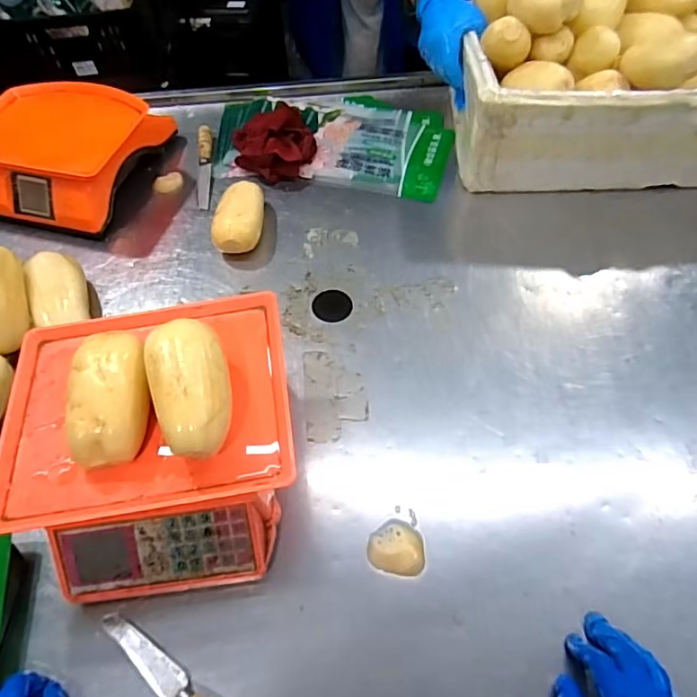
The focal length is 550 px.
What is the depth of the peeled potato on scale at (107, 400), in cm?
55.4
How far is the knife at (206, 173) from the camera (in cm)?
99.6
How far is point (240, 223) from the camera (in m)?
0.848
